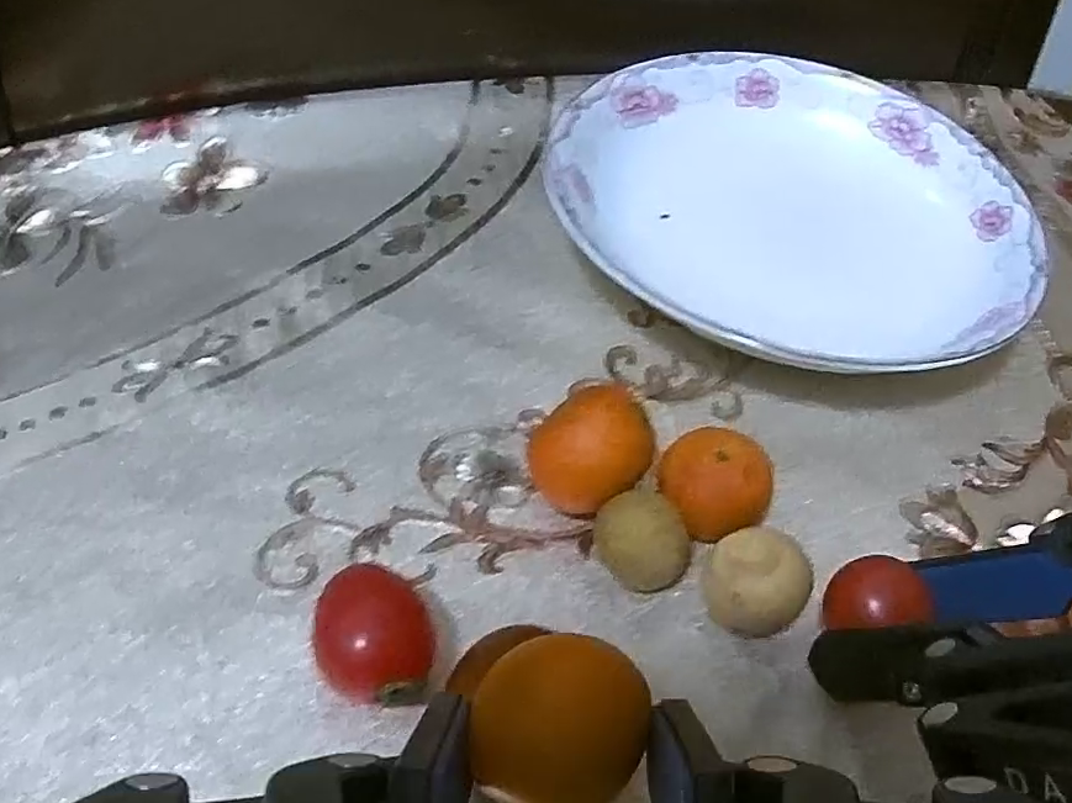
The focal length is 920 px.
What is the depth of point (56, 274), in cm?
29.2
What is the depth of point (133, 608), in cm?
22.1
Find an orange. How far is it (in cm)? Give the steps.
Position in the image: (556, 725)
Edges: (478, 686), (638, 766)
Span in pixels = sqrt((638 - 478)^2 + (766 - 686)^2) = 179 px
Physical span: about 2.9 cm
Depth = focal length * physical span / span in pixels = 920 * 2.9 / 179 = 14.9 cm
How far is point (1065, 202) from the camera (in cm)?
36.2
